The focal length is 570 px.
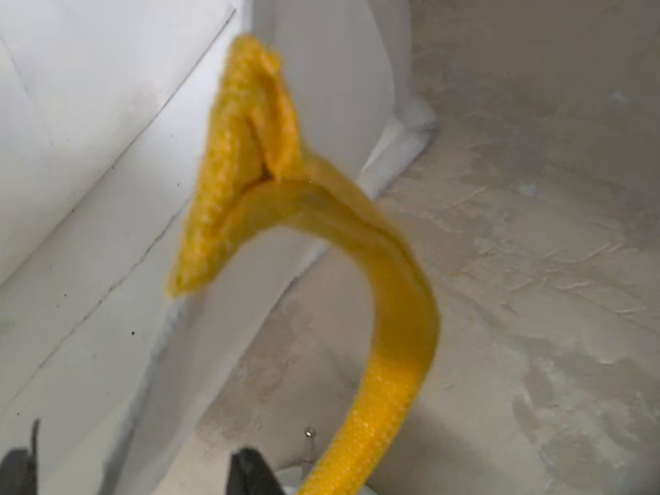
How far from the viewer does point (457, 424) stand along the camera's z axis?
0.279m

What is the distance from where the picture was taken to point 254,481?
0.296ft

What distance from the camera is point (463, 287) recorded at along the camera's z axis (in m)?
0.293

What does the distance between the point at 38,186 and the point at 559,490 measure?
0.881ft

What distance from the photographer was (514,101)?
12.30 inches

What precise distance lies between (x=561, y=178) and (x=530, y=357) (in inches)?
2.95

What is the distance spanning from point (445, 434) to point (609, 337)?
7.2 centimetres

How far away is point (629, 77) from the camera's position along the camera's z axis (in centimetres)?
30.7

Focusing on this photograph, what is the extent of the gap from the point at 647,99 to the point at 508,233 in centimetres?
8.0

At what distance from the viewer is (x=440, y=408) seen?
281mm

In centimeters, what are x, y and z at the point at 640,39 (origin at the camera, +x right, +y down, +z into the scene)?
(13.3, -9.1, 31.1)

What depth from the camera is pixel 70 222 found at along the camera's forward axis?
0.327m

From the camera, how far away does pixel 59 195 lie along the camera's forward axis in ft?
1.024

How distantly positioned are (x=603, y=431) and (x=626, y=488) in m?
0.018

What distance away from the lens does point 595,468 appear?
0.270m

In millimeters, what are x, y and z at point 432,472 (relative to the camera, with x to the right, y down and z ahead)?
(36, 84, 276)

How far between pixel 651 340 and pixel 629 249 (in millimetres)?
34

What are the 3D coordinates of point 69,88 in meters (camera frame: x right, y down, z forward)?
(-0.132, -0.076, 0.269)
